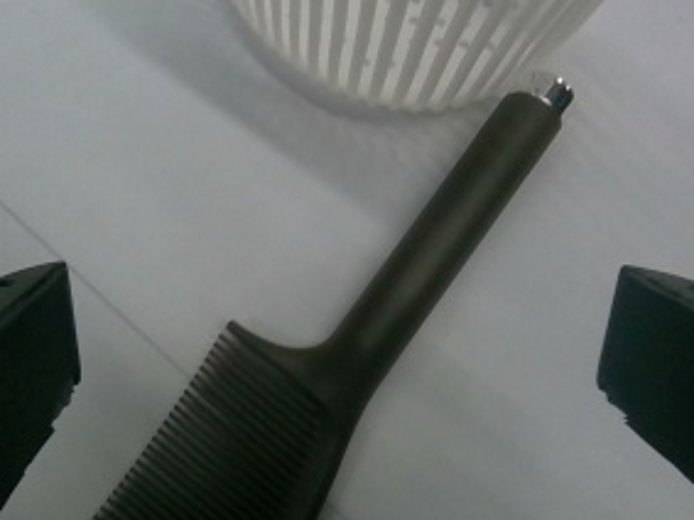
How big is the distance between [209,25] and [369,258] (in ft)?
0.321

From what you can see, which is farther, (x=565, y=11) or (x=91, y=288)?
(x=91, y=288)

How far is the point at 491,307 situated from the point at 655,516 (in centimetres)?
7.1

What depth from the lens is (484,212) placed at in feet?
0.507

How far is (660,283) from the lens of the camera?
88 millimetres

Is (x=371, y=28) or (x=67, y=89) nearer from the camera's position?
(x=371, y=28)

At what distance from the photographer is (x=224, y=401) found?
0.150 metres

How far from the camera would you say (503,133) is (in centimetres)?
15.6

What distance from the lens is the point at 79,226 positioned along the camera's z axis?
16.2cm

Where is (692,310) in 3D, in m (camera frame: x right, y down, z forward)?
(0.048, 0.007, 0.080)

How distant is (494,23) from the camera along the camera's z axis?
12.6 centimetres

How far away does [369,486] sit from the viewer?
0.153 metres

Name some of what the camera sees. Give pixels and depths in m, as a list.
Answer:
- dark plastic comb (344, 366): 0.148 m
- white slatted plastic basket (418, 23): 0.126 m

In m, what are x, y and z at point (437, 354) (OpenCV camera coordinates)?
(0.026, 0.028, 0.162)

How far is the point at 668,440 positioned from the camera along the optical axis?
0.280ft

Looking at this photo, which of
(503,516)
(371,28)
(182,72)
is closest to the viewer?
(371,28)

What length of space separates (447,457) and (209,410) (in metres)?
0.069
